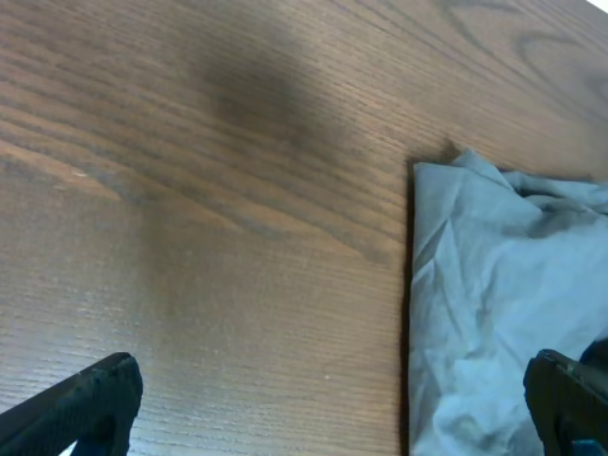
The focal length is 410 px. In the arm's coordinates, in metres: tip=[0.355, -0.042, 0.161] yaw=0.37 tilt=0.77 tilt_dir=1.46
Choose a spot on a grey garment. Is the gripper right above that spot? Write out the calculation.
Grey garment: pixel (552, 259)
Where the gripper would land: (217, 337)
Offset right in the image ≈ 0.265 m
Offset up in the image ≈ 0.061 m
Image right, in the arm's axes = (cos(yaw), sin(yaw)) = (cos(0.37), sin(0.37)) = (0.932, 0.362)
Image up, in the arm's axes = (-sin(yaw), cos(yaw)) = (-0.362, 0.932)
Move = offset right * image right + offset up * image up = 0.265 * (0.932, 0.362) + 0.061 * (-0.362, 0.932) = (0.225, 0.153) m
Target = tip + move = (0.355, -0.042) + (0.225, 0.153) = (0.580, 0.111) m
Distance to move = sqrt(0.225^2 + 0.153^2) = 0.272 m
Lined up (within 0.02 m)? 0.272 >= 0.02, so no
